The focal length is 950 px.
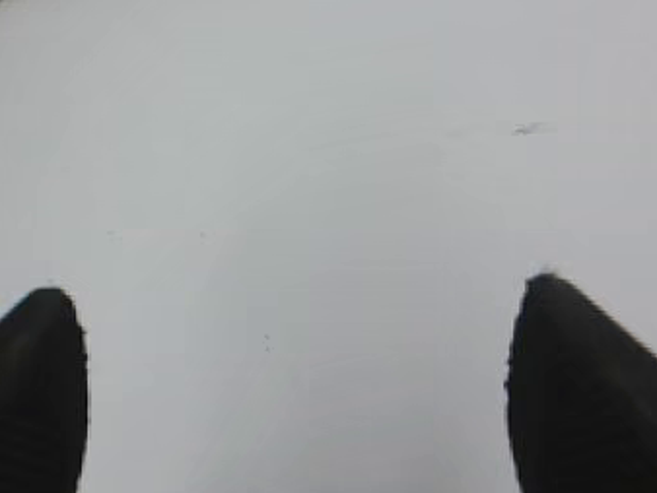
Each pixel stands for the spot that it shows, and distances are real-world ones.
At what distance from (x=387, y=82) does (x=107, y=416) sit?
18.0 cm

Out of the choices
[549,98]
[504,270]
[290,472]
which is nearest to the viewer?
[290,472]

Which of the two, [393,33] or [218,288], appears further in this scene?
[393,33]

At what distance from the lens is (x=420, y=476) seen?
0.33 m

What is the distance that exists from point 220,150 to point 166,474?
0.13 metres

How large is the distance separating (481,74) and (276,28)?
92mm

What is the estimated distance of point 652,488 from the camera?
83 millimetres

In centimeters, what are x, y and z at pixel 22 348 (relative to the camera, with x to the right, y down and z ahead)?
(-3.2, 1.0, 10.0)

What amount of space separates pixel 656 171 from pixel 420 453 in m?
0.16

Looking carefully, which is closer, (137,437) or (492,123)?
(137,437)

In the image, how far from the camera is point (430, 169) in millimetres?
385

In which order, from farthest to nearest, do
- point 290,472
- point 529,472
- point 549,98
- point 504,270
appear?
point 549,98 > point 504,270 > point 290,472 > point 529,472

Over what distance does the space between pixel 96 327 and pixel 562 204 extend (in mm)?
186

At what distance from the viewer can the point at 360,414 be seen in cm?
33.4

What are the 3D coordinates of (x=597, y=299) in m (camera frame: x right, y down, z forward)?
(0.101, 0.020, 0.364)

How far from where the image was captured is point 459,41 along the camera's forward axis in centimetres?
41.9

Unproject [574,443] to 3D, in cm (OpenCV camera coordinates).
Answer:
(2.5, 2.0, 10.2)

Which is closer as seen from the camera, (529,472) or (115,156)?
(529,472)

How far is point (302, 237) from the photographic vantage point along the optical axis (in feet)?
1.20

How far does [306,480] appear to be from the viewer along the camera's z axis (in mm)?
322

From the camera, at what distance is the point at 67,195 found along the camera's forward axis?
1.196 feet

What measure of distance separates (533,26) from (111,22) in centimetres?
18.8

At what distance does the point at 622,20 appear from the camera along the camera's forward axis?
434mm
